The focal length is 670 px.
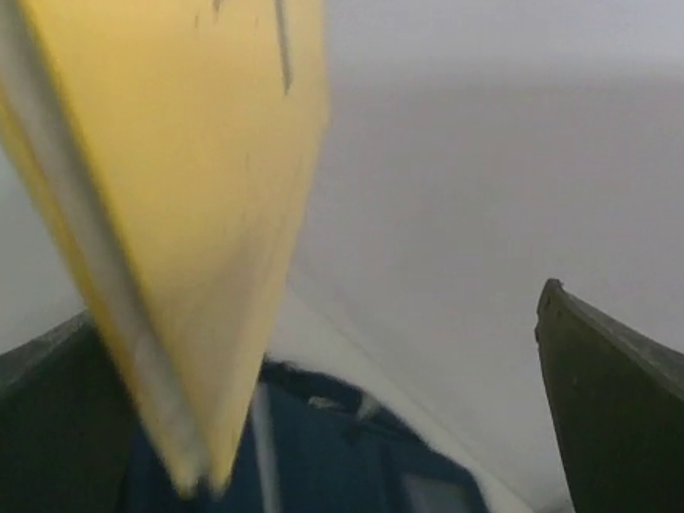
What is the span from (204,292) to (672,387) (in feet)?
0.282

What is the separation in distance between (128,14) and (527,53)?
547 mm

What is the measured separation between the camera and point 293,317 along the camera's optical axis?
2.182ft

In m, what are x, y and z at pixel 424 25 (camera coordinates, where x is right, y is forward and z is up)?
(0.073, 0.585, 0.204)

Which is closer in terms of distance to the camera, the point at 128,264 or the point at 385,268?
the point at 128,264

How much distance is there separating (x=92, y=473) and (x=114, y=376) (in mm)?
17

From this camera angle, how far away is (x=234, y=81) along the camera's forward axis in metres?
0.148

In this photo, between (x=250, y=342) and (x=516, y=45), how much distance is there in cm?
50.0

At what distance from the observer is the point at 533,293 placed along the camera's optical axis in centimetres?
72.2

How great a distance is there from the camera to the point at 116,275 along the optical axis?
0.106 m

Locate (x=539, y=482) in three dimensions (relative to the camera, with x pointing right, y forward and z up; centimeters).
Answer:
(25.4, 86.7, -28.9)

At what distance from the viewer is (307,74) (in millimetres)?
219

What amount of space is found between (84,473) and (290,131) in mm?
118

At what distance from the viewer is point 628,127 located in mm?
614

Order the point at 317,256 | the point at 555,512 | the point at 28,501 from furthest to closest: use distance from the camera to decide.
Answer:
the point at 555,512
the point at 317,256
the point at 28,501

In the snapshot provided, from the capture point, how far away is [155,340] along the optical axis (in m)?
0.117

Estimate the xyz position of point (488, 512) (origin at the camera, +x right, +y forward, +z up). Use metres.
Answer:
(0.129, 0.598, -0.225)

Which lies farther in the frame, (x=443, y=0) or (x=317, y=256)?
(x=317, y=256)

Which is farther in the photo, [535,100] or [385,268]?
[385,268]

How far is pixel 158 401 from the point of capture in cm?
12.6

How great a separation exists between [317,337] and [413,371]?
161mm

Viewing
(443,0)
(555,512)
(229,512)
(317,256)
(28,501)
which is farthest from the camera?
(555,512)

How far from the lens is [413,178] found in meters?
0.662
